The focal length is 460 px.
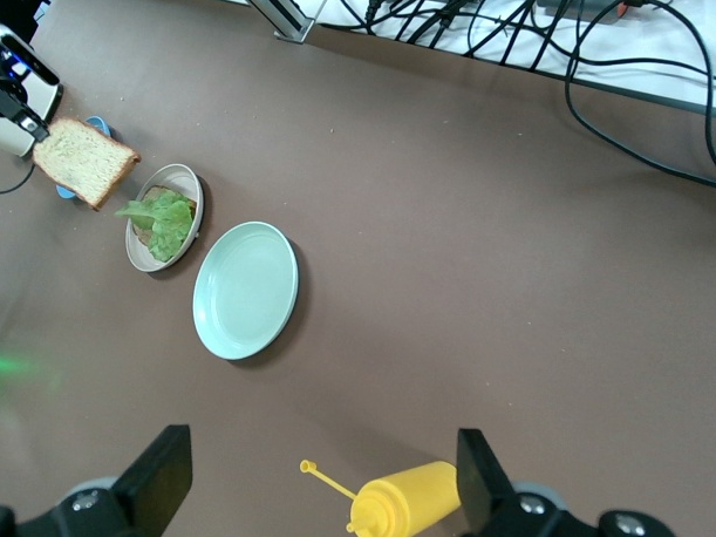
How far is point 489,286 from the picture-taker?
482 mm

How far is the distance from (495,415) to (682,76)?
1.234 ft

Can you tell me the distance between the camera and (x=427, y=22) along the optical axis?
0.597 metres

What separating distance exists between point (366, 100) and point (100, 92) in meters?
0.836

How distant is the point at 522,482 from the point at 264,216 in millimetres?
492

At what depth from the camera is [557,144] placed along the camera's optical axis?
48.3 cm

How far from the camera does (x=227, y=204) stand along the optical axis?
0.746 meters

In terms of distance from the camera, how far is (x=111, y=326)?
0.838 metres

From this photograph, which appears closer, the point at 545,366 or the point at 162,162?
the point at 545,366

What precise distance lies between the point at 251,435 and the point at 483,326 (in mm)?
342

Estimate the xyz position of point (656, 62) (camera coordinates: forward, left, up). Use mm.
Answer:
(450, -299, 206)

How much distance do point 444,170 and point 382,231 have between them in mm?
106

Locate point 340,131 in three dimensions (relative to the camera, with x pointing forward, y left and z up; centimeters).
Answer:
(65.5, 2.5, 19.7)

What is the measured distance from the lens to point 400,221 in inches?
22.17

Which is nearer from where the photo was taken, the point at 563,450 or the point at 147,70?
the point at 563,450

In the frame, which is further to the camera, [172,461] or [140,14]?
[140,14]

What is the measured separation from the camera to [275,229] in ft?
2.076

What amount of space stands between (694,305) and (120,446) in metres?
0.810

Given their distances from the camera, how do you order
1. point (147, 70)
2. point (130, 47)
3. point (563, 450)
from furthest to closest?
point (130, 47), point (147, 70), point (563, 450)

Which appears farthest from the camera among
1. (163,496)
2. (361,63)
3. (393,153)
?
(361,63)

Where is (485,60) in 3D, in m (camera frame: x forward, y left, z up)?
(0.557, -0.157, 0.256)

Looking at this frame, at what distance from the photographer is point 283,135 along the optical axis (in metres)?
0.719

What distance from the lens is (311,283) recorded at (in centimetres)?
61.2
